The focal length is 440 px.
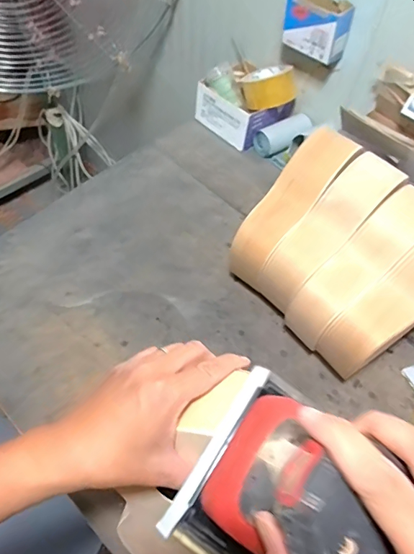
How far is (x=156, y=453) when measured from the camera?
32.8 centimetres

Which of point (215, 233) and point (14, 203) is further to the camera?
point (14, 203)

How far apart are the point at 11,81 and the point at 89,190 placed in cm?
46.8

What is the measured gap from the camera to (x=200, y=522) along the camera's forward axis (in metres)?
0.289

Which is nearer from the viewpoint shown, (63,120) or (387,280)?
(387,280)

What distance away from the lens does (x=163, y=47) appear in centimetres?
117.1

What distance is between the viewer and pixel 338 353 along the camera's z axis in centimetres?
58.0

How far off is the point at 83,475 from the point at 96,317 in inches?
16.21

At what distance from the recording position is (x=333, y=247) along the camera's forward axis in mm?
617

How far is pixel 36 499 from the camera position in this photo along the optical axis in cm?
31.2

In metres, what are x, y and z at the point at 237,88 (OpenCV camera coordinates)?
(0.065, -0.393, 0.915)

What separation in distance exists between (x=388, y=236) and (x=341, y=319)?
0.132 meters

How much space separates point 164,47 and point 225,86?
39.6 centimetres

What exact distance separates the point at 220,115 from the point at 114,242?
35.9cm

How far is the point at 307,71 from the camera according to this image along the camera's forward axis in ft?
2.870

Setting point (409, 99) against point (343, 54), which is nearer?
point (409, 99)

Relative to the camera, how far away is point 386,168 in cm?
63.0

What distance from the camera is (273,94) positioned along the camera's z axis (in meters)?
0.875

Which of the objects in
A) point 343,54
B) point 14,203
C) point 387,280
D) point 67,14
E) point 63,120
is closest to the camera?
point 387,280

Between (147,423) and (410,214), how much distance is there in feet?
1.524

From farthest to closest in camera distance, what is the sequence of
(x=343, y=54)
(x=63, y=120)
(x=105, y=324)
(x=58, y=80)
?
(x=63, y=120) → (x=58, y=80) → (x=343, y=54) → (x=105, y=324)

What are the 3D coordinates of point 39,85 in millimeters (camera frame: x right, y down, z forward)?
(-428, -488, 1124)

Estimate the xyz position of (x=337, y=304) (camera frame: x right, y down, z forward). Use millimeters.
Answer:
(174, 37, 585)
